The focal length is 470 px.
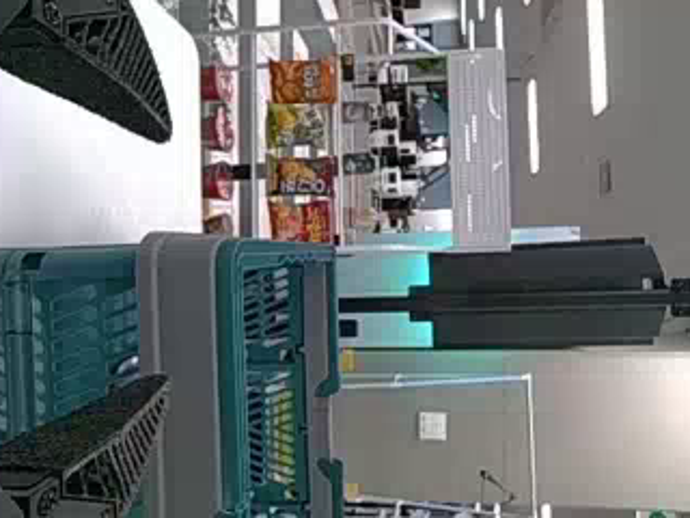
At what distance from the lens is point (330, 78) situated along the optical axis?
1616 mm

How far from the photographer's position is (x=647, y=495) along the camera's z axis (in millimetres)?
2000

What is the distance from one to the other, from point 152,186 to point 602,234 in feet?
13.546

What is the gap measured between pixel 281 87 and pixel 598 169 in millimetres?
3443

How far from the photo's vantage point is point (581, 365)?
2063 mm

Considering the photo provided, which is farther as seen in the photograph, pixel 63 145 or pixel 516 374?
pixel 516 374

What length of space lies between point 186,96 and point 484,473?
6.505 feet

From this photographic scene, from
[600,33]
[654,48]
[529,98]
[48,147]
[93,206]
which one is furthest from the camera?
[529,98]

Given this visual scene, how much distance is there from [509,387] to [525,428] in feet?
0.635

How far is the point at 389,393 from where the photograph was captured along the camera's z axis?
222.9cm

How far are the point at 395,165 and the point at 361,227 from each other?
4450mm

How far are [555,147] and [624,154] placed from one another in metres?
1.768

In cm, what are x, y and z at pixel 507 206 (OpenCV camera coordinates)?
(55.6, -18.1, 157.9)

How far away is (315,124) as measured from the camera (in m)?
1.613

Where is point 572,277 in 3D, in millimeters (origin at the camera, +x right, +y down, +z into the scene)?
(705, 57, 1426)

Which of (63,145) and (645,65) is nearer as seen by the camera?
(63,145)

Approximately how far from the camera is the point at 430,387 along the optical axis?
2196 millimetres

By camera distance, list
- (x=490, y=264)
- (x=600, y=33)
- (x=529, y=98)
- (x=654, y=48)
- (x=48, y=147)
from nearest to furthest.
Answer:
(x=48, y=147)
(x=490, y=264)
(x=654, y=48)
(x=600, y=33)
(x=529, y=98)

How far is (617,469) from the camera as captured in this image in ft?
6.644

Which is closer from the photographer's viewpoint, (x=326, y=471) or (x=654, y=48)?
(x=326, y=471)

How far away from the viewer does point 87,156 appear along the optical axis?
51.2 centimetres

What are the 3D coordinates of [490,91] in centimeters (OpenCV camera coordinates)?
(50.6, -58.2, 160.4)

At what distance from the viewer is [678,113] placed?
282.9 cm
